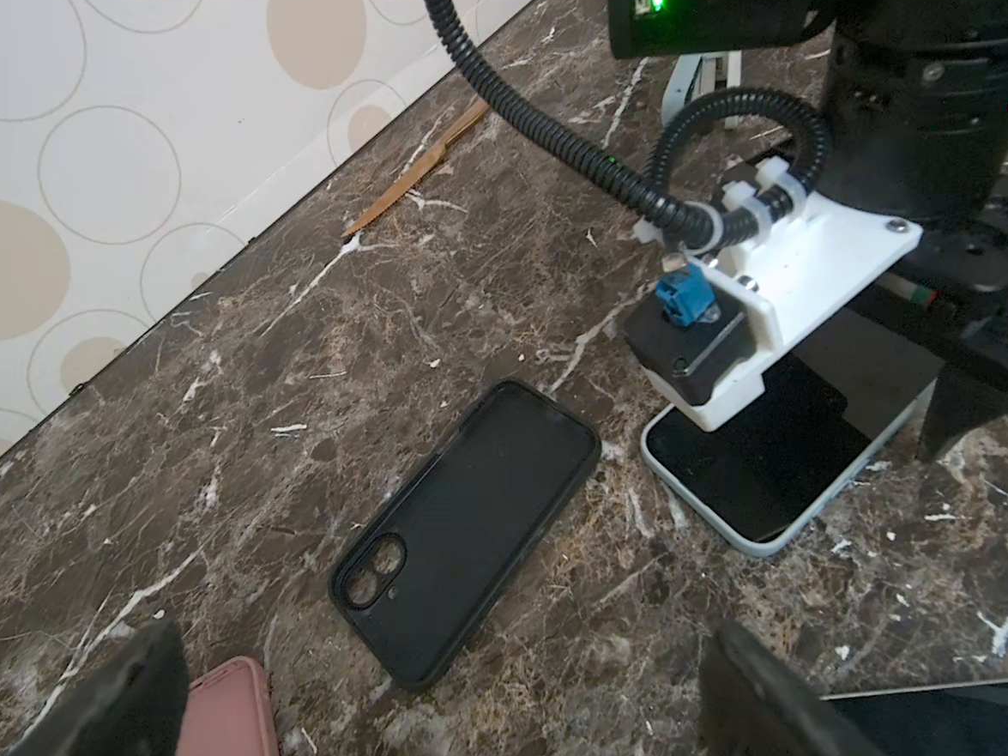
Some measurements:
Check whether the width of the black phone case at 465,530 is under 5 cm.
no
what is distance of the black phone case at 465,530 to the camera
In cm, please.
about 29.9 cm
distance from camera to the pink case at 229,752 in cm?
about 26.8 cm
Next, the distance between the black phone case at 465,530 and the pink case at 229,752. In cm, please.
about 14.4 cm
